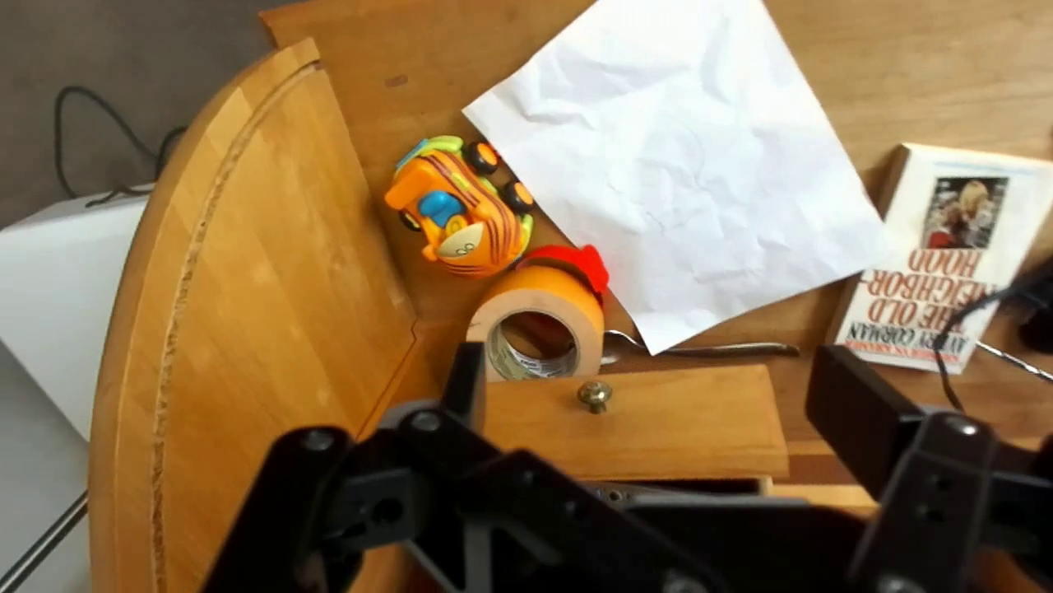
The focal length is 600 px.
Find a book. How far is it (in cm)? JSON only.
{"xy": [938, 255], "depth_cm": 46.1}
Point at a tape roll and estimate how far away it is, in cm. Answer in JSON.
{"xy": [543, 300], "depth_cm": 49.7}
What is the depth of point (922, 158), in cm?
42.9
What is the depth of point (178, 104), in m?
1.373
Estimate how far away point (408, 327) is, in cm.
59.5
